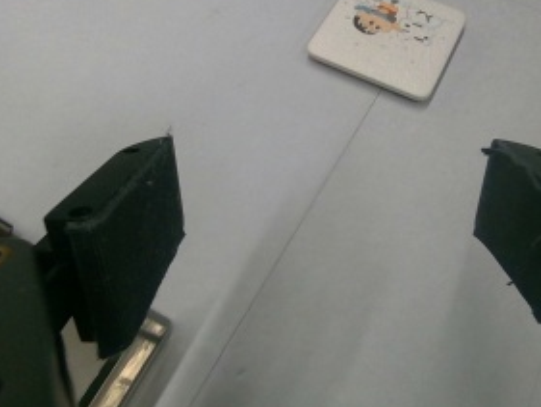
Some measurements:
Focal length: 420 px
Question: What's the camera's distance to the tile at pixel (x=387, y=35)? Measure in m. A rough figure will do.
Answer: 0.18 m.

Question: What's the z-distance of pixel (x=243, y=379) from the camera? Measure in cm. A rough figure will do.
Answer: 13 cm.

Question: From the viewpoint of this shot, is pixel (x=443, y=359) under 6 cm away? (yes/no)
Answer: No.

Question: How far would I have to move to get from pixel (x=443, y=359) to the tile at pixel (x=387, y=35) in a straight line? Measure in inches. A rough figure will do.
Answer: 5 in.

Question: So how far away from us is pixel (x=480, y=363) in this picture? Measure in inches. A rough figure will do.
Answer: 5 in.

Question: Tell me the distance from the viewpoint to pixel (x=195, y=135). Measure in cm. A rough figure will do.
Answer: 17 cm.

